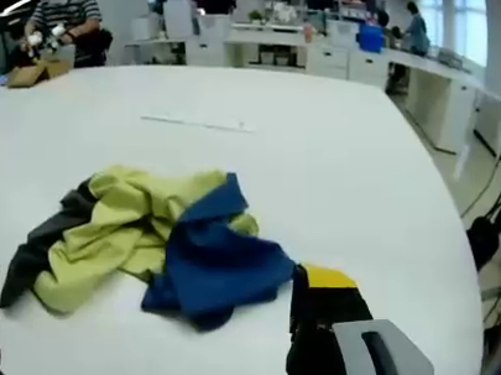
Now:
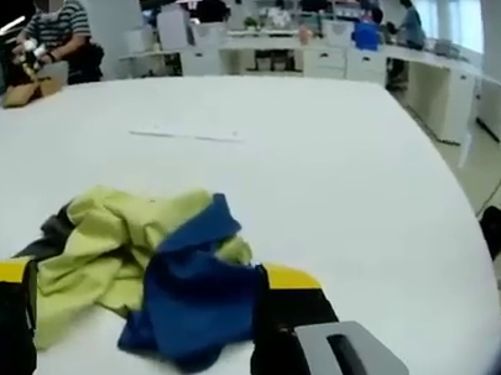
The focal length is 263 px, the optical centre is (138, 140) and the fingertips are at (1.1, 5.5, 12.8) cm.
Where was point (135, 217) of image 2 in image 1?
[158, 190]
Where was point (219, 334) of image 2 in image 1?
[232, 296]
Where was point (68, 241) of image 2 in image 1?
[94, 212]
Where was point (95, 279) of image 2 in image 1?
[118, 247]
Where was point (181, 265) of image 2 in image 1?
[199, 234]
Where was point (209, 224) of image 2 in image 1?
[223, 199]
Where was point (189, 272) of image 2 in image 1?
[206, 240]
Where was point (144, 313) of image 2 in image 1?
[166, 277]
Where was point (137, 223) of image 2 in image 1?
[160, 196]
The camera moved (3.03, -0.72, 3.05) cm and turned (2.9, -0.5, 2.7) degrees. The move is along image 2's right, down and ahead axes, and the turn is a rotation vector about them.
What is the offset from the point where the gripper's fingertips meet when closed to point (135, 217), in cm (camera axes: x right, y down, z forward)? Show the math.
In image 1: (158, 190)
Lens distortion: small
With the camera's turn undone = (158, 190) rotated by (-2.9, 0.5, -2.7) degrees = (163, 203)
Parallax in x = 163 - 135 = 28 px
Pixels from centre = 163 - 138 = 25 px
Depth = (focal length * move right - pixels from centre * move ahead) / parallax = (263 * 3.03 - 25 * 3.05) / 28 = (796.89 - 76.25) / 28 = 720.64 / 28 = 25.7 cm
Right of the camera: about -0.4 cm
Down from the camera: about 7.7 cm
From the fingertips = (right, down, depth) - fingertips = (-0.4, 7.7, 25.7) - (1.1, 5.5, 12.8) = (-1.5, 2.2, 12.9) cm
Would the fingertips close on that exact spot? no
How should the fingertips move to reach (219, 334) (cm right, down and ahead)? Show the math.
In image 1: (232, 296)
Lens distortion: too large to triangulate
Depth: about 15.6 cm
Right of the camera: about 6.2 cm
Down from the camera: about 15.0 cm
From the fingertips = (right, down, depth) - fingertips = (6.2, 15.0, 15.6) - (1.1, 5.5, 12.8) = (5.1, 9.5, 2.8) cm
Would the fingertips close on that exact spot? no
